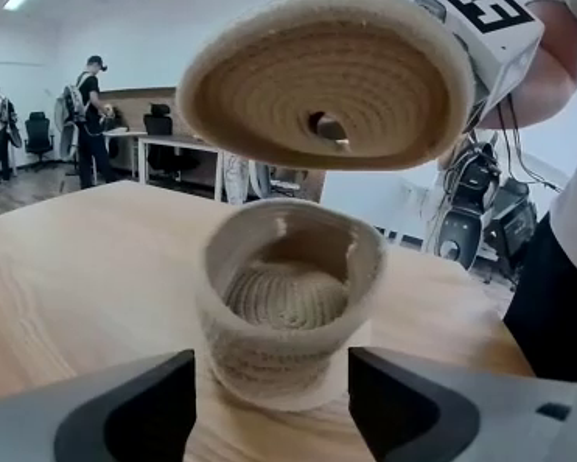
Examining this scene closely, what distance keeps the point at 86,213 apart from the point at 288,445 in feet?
1.443

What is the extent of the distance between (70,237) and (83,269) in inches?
3.75

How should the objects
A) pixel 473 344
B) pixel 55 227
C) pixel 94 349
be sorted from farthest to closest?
1. pixel 55 227
2. pixel 473 344
3. pixel 94 349

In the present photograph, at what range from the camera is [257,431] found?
116 mm

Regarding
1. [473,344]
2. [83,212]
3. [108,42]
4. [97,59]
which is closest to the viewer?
[473,344]

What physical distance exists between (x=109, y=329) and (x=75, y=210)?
30.8 cm

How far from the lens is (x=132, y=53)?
2.629m

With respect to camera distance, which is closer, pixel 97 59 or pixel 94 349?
pixel 94 349

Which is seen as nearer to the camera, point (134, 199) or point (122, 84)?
point (134, 199)

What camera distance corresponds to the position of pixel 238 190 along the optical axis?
2.231m

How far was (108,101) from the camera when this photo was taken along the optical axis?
3017 mm

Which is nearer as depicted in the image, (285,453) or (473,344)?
(285,453)

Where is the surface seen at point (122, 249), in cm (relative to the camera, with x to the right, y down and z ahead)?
(-21.3, 2.3, 26.0)

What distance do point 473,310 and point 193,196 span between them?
55.3 cm

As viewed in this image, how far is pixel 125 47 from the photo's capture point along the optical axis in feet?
8.521

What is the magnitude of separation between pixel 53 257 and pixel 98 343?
157 millimetres

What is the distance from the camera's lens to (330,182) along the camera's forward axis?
8.753ft

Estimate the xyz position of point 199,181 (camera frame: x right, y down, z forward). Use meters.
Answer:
(-1.267, -0.726, 3.199)

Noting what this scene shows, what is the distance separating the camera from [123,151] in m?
3.290

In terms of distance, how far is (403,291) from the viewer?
0.971 feet

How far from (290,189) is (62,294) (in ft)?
8.207

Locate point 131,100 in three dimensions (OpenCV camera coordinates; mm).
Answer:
(-2409, -2072, 2948)

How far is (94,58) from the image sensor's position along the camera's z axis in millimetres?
1973
